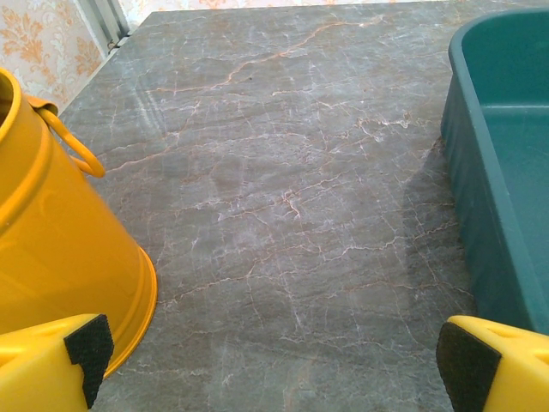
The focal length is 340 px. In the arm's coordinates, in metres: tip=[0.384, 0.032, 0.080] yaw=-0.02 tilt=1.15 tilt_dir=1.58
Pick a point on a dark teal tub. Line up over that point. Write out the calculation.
Dark teal tub: at (502, 229)
Where the gripper would land: (286, 388)
Offset right in the image ≈ 0.077 m
Offset up in the image ≈ 0.035 m
Image right, in the arm's axes = (cos(yaw), sin(yaw)) = (cos(-0.02), sin(-0.02)) = (1.000, -0.020)
Image up, in the arm's axes = (-sin(yaw), cos(yaw)) = (0.020, 1.000)
Move = offset right · image right + offset up · image up = 0.077 · (1.000, -0.020) + 0.035 · (0.020, 1.000) = (0.078, 0.033) m
Target = tip + move = (0.384, 0.032) + (0.078, 0.033) = (0.462, 0.065) m
Distance to move = √(0.078² + 0.033²) = 0.085 m
Lined up before the move (within 0.02 m)? 0.085 ≥ 0.02, so no
